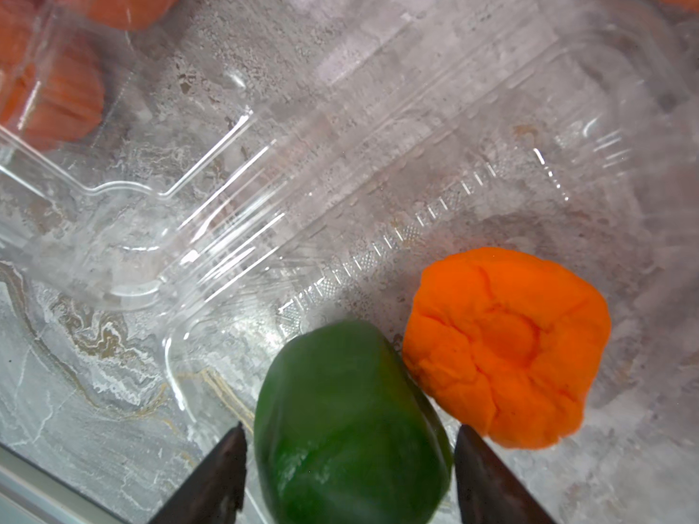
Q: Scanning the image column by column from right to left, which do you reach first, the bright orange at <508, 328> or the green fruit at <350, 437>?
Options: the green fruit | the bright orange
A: the bright orange
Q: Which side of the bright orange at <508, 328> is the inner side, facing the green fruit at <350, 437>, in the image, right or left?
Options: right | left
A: left
